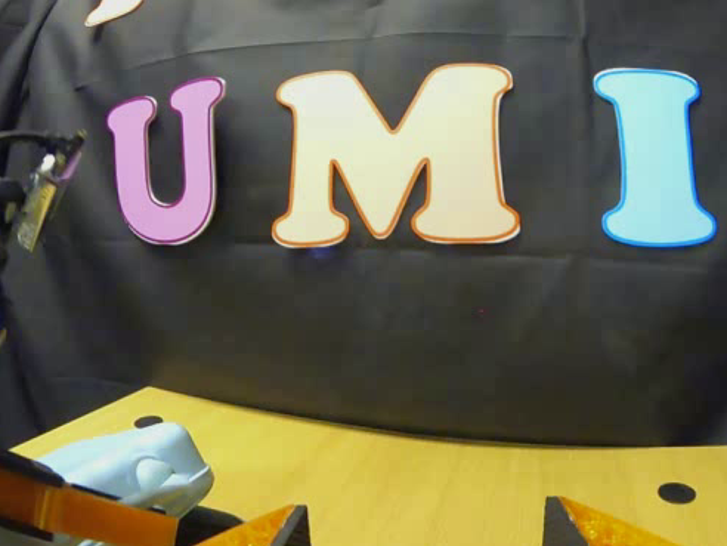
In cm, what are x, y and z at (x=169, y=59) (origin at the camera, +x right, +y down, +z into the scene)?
(-40.3, -48.8, 80.8)

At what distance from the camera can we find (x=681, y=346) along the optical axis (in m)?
0.62

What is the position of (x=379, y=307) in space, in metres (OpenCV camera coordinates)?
(0.024, 0.061, 0.752)

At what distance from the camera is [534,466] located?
61.6cm

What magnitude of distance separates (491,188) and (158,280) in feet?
2.07

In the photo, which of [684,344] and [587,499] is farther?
[684,344]

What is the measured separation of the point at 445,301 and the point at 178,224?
499mm

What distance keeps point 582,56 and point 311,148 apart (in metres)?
0.48

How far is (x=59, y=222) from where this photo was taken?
2.961ft

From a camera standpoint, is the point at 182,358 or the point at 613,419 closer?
the point at 613,419

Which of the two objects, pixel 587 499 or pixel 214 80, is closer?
pixel 587 499

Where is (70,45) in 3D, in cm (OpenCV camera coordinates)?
(-74.8, -64.9, 87.4)

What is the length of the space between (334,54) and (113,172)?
0.51 m

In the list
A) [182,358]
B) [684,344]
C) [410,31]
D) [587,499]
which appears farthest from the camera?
[182,358]

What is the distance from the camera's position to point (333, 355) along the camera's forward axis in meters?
0.78

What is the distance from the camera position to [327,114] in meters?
0.75

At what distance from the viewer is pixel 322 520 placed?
20.02 inches

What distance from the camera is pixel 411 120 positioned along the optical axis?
2.356 feet

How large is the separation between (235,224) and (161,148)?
0.786 feet

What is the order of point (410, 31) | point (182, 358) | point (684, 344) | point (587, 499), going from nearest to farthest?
point (587, 499), point (684, 344), point (410, 31), point (182, 358)

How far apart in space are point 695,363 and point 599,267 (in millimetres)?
253

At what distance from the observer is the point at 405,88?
718 millimetres

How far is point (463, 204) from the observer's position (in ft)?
2.32
